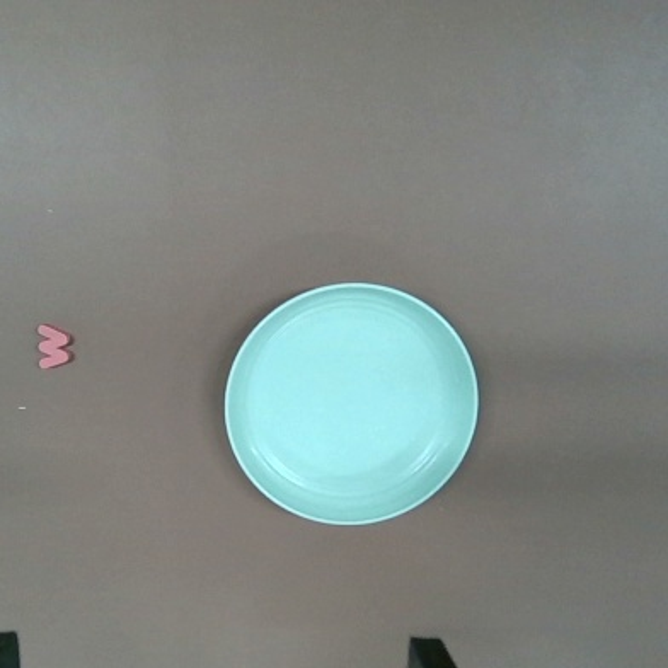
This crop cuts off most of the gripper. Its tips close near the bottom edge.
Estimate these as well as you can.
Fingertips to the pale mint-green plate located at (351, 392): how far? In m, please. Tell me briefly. The gap is 0.387m.
